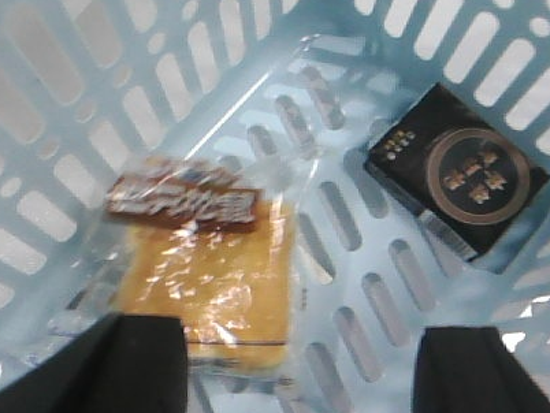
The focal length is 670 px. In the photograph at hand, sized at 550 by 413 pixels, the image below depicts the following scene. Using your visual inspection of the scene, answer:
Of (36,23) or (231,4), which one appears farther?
(231,4)

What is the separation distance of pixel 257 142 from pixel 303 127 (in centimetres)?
2.5

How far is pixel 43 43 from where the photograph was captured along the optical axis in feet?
0.702

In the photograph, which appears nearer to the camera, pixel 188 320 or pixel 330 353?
pixel 188 320

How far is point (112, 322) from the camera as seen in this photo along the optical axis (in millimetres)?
112

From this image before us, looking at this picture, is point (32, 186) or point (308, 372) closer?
point (32, 186)

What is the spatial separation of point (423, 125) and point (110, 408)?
0.842 ft

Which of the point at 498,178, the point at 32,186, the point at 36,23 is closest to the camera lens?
the point at 36,23

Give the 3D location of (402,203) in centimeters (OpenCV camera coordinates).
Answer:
(6.4, -0.2, 33.1)

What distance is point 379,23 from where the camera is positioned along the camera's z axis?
0.337 metres

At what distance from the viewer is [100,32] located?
0.759ft

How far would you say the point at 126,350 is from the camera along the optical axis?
10.6 centimetres

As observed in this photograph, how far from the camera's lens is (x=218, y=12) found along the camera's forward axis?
0.284 m

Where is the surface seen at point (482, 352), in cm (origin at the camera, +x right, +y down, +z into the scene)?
(3.2, 2.3, 10.3)

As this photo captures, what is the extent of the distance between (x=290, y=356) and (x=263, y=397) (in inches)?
0.88

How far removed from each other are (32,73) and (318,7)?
171 millimetres

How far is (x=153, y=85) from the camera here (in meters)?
0.281

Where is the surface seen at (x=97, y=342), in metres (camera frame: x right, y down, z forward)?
(-0.027, 0.021, 0.104)

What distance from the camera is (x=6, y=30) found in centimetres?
19.8

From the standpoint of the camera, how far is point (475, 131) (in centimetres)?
32.0

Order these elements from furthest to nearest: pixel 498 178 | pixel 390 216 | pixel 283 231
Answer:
pixel 390 216
pixel 498 178
pixel 283 231

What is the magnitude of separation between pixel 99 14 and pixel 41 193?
7.9 cm
